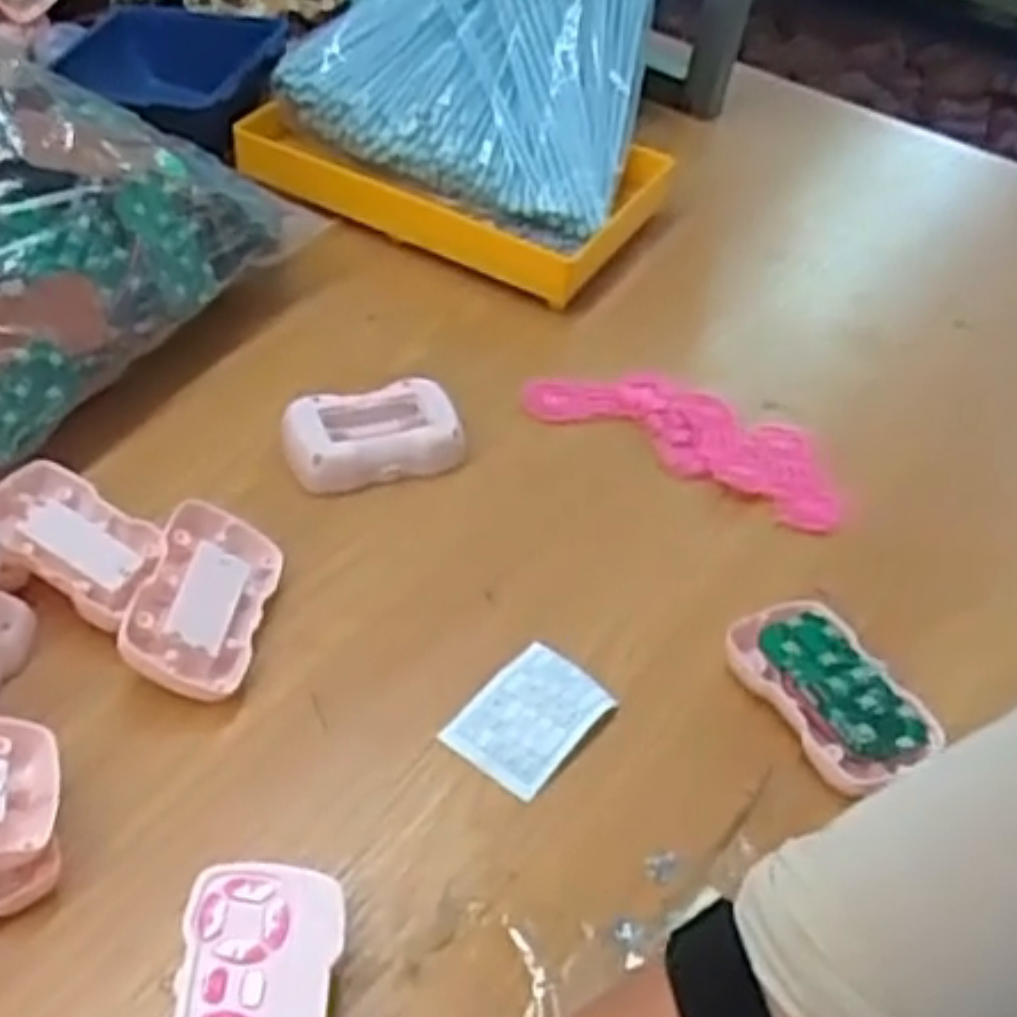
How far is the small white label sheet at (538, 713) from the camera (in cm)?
55.1
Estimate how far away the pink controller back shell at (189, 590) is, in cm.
56.6
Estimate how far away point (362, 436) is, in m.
0.653
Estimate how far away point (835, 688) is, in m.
0.548
